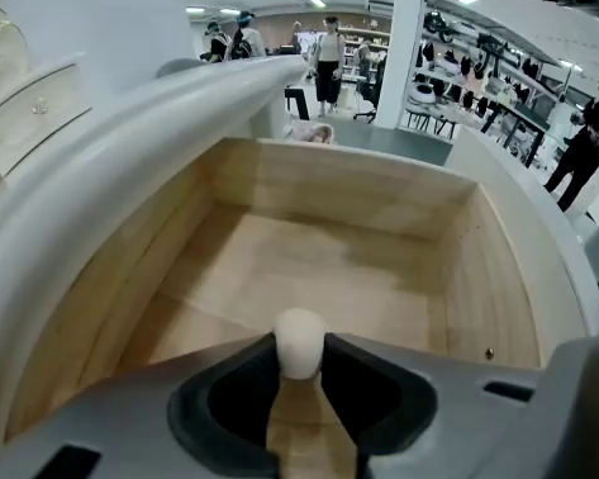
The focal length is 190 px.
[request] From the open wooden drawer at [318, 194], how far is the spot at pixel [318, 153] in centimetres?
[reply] Around 4 centimetres.
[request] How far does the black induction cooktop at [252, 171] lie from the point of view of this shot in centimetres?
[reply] I'd need a view that shows the black induction cooktop, and this one doesn't.
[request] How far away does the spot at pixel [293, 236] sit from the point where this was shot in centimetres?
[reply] Around 19 centimetres.
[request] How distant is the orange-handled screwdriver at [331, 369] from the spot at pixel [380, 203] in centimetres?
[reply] I'd need a view that shows the orange-handled screwdriver, and this one doesn't.
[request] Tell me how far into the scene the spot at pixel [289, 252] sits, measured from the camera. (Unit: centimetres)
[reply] Around 17 centimetres.
